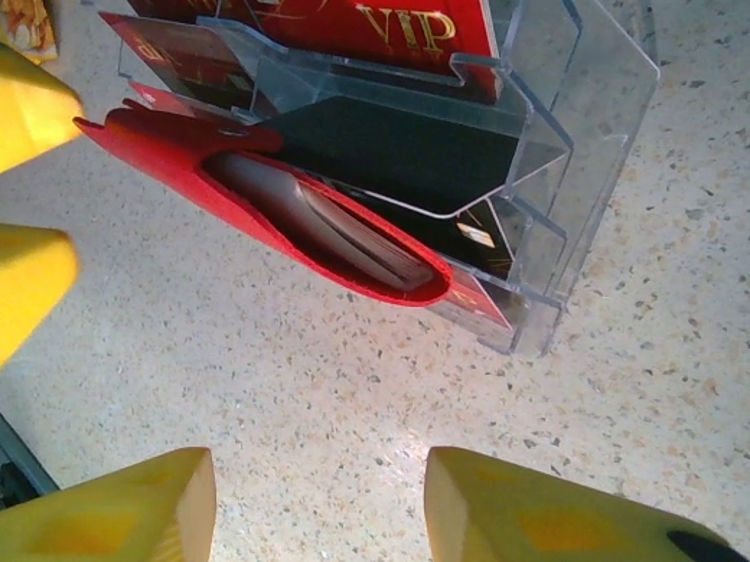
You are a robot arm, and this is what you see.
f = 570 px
**Question:** which way to nudge the arm for the red card holder at pixel (169,146), left or right
(A) right
(B) left
**Answer:** B

**Question:** How far away from the viewer does the red card holder at pixel (169,146) sit?
(A) 3.4cm
(B) 13.6cm
(C) 6.8cm
(D) 1.7cm
**Answer:** B

**Question:** From the wrist camera's point of view, how high or low is the red card holder at pixel (169,146) relative to the gripper's aim?
(A) down: 3.8cm
(B) up: 3.8cm
**Answer:** B

